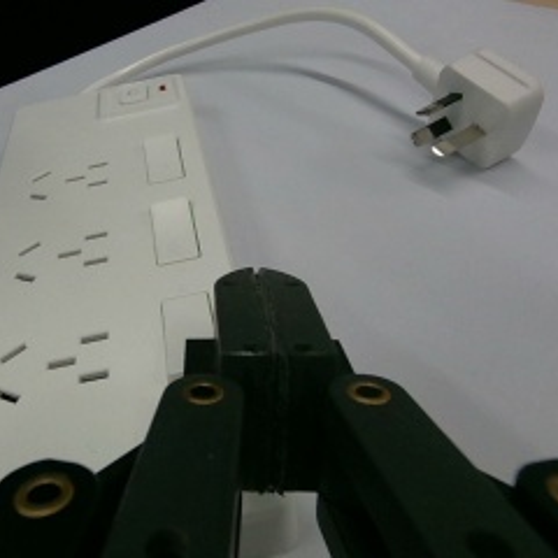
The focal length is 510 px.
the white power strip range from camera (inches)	6
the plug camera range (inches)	7
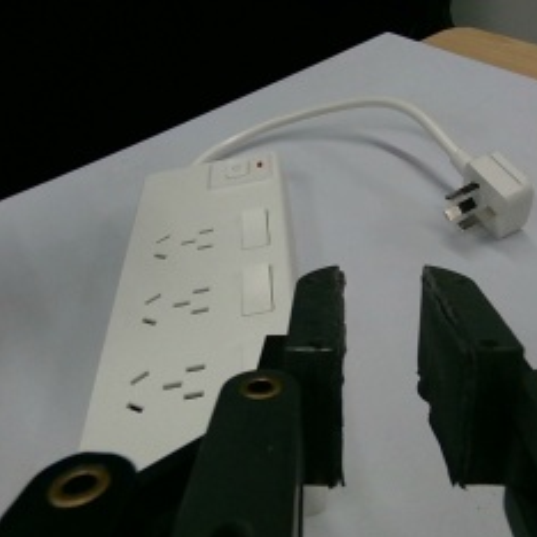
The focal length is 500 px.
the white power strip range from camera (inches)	9
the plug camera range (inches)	10
